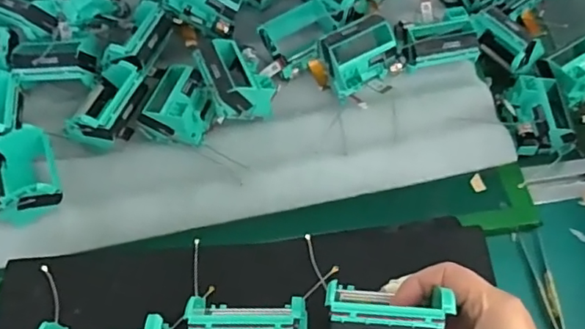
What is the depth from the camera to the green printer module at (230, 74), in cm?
50.2
